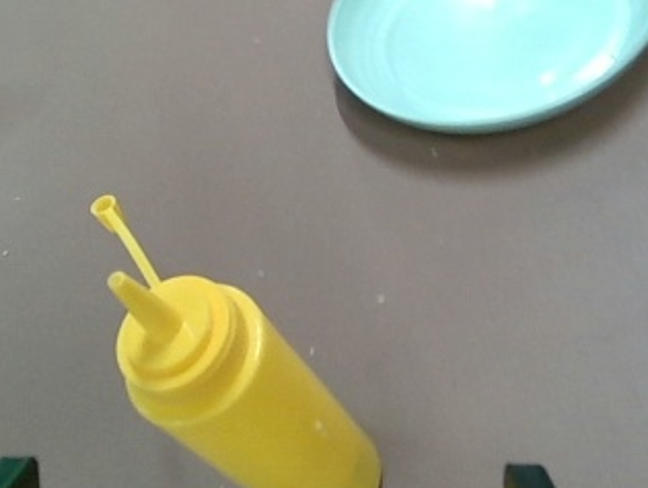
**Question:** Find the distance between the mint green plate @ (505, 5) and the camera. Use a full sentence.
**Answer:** The camera is separated from the mint green plate @ (505, 5) by 18.7 inches.

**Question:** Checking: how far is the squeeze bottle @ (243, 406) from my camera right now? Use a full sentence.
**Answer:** In camera coordinates, the squeeze bottle @ (243, 406) has a depth of 9.4 inches.

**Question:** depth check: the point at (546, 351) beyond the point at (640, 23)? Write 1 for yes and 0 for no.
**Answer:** 0

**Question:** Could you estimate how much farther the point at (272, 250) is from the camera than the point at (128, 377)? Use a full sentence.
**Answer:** Along the optical axis, the point at (272, 250) is offset behind the point at (128, 377) by 8.1 inches.

